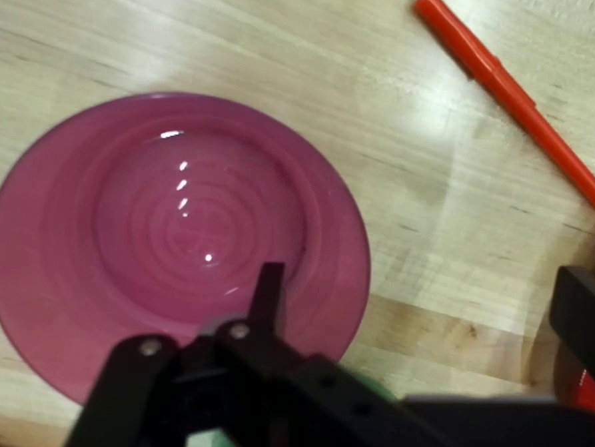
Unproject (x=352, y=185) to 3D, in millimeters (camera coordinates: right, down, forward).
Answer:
(23, -16, 200)

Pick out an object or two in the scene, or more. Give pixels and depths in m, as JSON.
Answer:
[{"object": "pink bowl", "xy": [190, 215], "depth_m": 0.197}]

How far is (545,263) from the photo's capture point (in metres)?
0.216

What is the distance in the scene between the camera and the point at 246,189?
0.196 meters

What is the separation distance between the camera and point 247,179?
19.4 centimetres

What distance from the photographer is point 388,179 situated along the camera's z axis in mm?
200

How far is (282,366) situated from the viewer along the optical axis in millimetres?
96

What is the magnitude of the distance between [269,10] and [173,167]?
0.223ft

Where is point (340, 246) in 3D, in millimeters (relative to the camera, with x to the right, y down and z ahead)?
(19, 10, 207)

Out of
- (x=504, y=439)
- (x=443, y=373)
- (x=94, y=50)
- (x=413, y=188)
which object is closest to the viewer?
(x=504, y=439)

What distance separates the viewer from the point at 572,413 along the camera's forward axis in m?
0.088

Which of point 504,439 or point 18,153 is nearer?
point 504,439

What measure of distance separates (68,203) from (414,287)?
0.482 ft

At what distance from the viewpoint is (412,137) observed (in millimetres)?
195

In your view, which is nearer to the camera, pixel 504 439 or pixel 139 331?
pixel 504 439

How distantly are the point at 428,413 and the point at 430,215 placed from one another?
131 millimetres

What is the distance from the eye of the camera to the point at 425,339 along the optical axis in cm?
22.7

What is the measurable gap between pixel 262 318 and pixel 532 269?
0.150 metres
